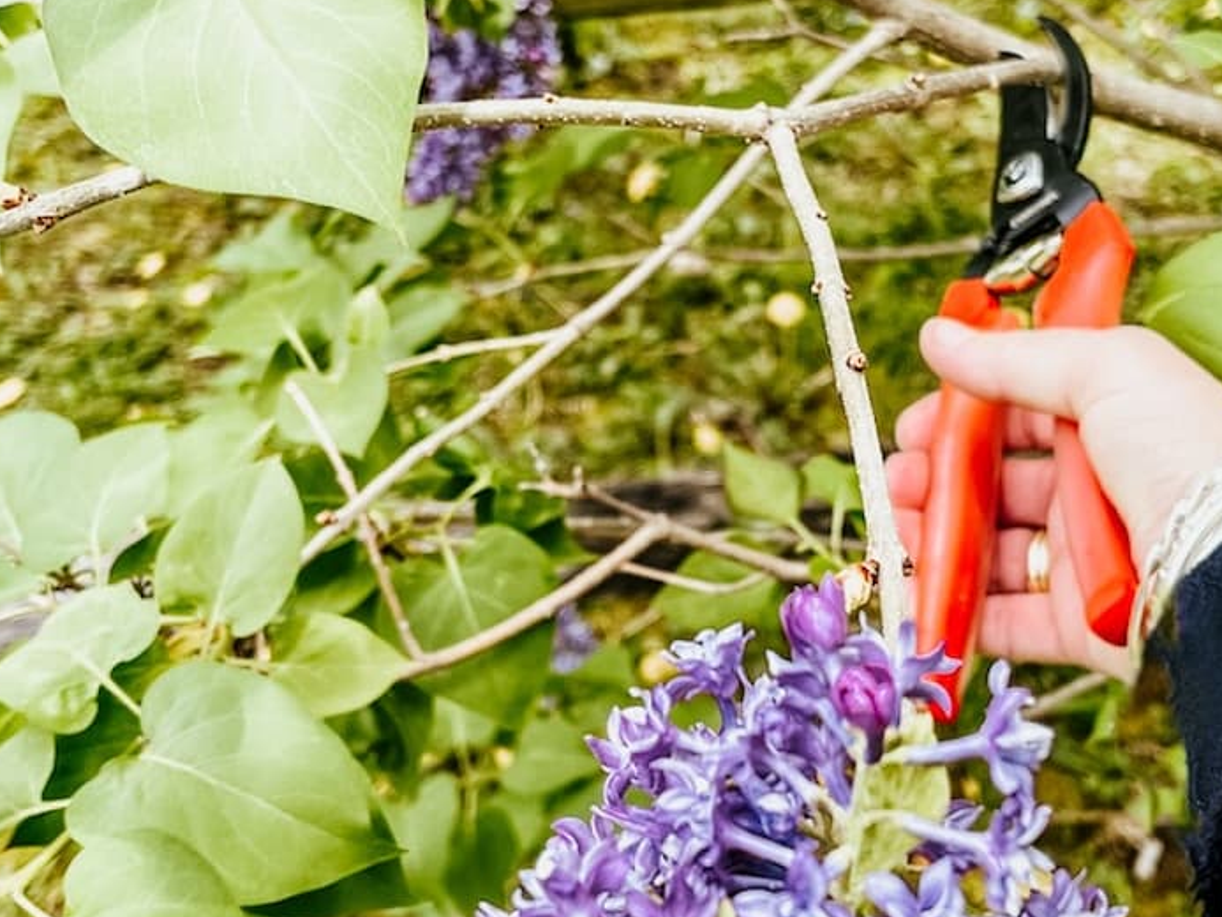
Q: I wonder which is bigger, the red shear handle at [1078, 480] or the pruning shears at [1072, 297].
A: pruning shears
Q: Can the hand, opened 1.4 inches, get around the pruning shears at [1072, 297]? Yes or no?
A: no
Q: How far apart, point to point, are the green heart-shaped leaf at [258, 34] and the thin twig at [755, 117]? I need it in inches. Digits only.
A: 5.1
Q: The thin twig at [755, 117] width? I need it in inches. Digits only.
A: 0.3
Q: How far does the red shear handle at [1078, 480] lie from the point of view of this shot? I need it in inches. Digits only.
A: 27.3
